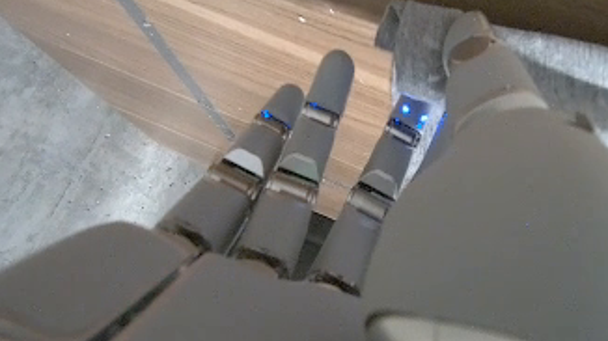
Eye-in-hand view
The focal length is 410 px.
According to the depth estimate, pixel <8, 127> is 50 centimeters from the camera.
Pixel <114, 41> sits 37 centimeters from the camera.
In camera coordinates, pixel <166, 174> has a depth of 79 centimeters.
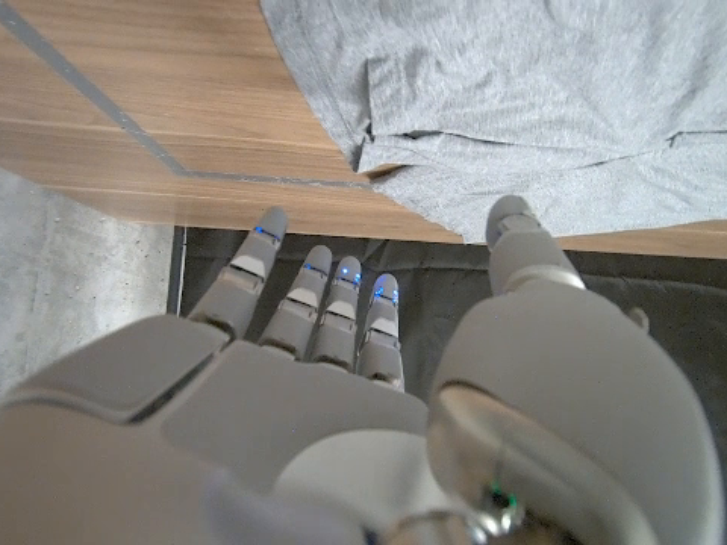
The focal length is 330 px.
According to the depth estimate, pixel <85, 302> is 53 centimeters from the camera.
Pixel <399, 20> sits 18 centimeters from the camera.
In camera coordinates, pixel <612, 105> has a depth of 24 centimeters.
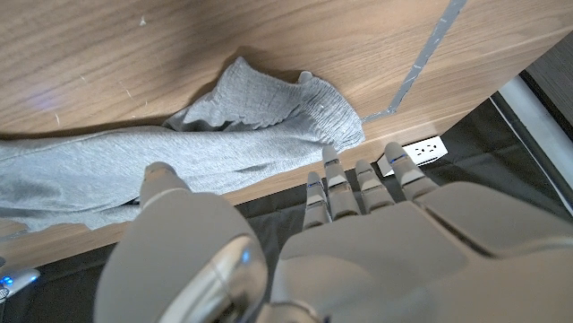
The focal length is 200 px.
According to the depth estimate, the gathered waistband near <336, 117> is 23 centimeters from the camera.
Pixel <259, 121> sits 20 centimeters from the camera.
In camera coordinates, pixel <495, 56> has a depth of 28 centimeters.
